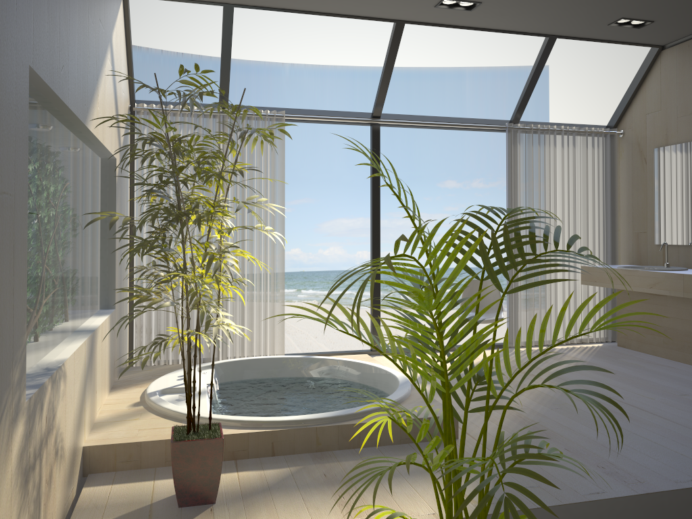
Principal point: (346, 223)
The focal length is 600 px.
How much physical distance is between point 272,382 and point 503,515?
3.01 m

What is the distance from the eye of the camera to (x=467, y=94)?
52.2ft

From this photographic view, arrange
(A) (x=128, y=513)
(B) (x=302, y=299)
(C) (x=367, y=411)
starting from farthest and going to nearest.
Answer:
(B) (x=302, y=299), (C) (x=367, y=411), (A) (x=128, y=513)

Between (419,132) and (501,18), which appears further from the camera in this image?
(419,132)

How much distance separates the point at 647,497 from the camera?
2459 mm

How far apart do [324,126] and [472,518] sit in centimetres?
1488

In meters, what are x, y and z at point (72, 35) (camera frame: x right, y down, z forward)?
(-1.09, -0.75, 2.38)

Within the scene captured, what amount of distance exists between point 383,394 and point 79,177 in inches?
90.1

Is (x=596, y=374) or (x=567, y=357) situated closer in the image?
(x=596, y=374)

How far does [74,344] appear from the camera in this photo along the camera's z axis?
8.58 ft

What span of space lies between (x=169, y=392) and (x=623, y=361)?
3.71 m

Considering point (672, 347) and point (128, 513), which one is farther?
point (672, 347)

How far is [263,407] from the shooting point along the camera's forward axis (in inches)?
142

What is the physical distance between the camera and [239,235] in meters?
4.94

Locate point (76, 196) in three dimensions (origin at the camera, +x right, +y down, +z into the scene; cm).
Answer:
(-124, -12, 275)

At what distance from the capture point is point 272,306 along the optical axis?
4.98m

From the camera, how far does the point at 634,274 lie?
16.3ft

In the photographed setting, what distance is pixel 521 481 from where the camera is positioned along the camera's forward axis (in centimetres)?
259

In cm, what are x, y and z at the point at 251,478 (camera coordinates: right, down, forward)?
(-41, 112, 262)

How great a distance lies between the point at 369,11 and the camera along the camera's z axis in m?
4.53

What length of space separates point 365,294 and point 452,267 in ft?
7.96

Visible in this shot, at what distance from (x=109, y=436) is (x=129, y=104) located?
2.77 meters

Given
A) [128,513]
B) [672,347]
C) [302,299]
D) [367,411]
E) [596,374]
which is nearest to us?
[128,513]
